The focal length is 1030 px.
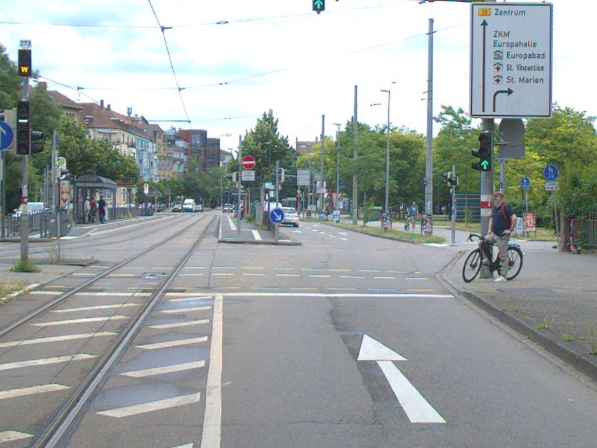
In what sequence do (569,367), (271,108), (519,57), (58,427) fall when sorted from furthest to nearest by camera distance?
1. (271,108)
2. (519,57)
3. (569,367)
4. (58,427)

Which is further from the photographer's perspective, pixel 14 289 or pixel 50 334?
pixel 14 289

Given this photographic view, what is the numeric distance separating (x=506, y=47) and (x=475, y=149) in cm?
5114

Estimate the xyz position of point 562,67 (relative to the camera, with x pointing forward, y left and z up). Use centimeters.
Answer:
(2182, -569, 320)

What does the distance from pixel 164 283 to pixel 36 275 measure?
9.33 feet

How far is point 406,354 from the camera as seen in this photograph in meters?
10.3

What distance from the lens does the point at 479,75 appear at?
2221 cm

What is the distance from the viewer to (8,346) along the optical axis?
421 inches

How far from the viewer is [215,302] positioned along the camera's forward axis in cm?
1527

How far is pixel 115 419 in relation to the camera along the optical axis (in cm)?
721

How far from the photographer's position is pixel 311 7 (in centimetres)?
2219

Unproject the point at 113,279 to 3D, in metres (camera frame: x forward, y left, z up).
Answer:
(19.79, 3.50, -1.00)

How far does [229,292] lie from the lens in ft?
56.4

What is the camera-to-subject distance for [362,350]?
1043cm

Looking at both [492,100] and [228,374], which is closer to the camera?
[228,374]

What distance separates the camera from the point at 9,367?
30.8 ft

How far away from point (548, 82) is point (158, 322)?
40.7ft

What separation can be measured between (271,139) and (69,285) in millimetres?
41427

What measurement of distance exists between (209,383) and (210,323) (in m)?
4.10

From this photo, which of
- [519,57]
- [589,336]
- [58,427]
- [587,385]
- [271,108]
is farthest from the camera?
[271,108]

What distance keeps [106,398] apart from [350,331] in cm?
452

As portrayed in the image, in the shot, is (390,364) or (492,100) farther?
(492,100)

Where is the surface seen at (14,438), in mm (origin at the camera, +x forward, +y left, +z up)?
(6615, 1785, -1284)
